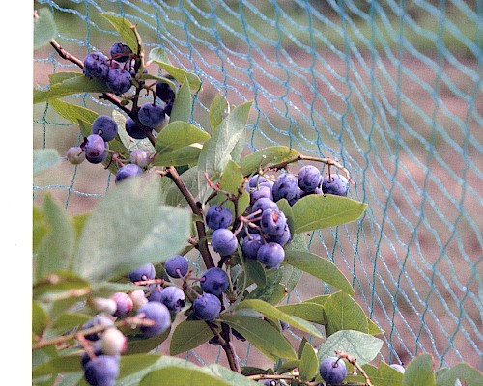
estimated depth of the green leaf near 130,231 = 15.8 in
sensor-to-dark purple berry near 214,281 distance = 22.9 in
range the cluster of blueberries near 143,115 to the green leaf near 130,231 = 8.6 in
the oval leaf near 325,211 z-depth = 23.5 in
measured depth of the cluster of blueberries near 143,115 = 24.1 in
point 219,330 distance from viewpoint = 23.9 in
point 73,254 range from camera = 16.2 in
